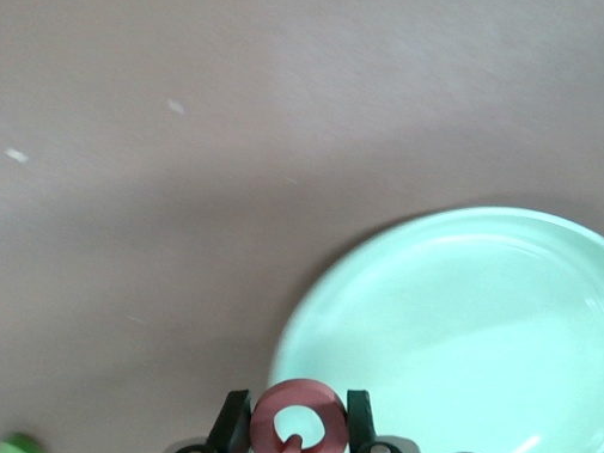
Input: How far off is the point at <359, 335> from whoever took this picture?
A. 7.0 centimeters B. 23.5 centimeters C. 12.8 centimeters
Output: B
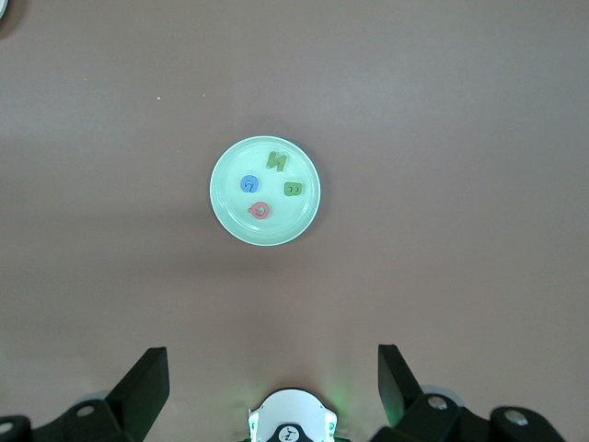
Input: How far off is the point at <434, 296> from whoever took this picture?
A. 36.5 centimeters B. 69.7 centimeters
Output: B
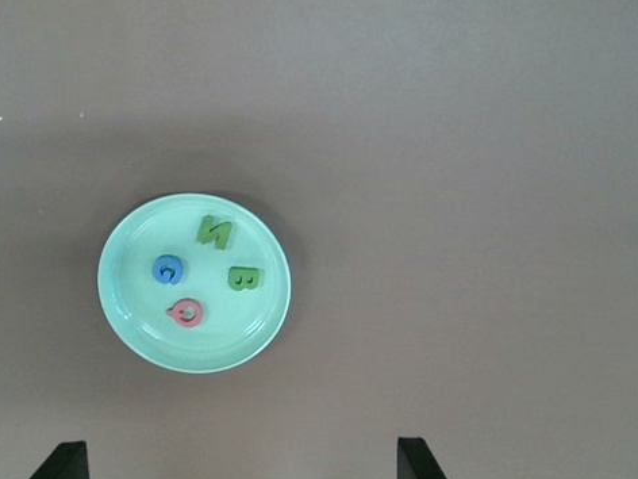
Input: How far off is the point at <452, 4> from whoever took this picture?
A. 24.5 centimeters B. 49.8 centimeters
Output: B
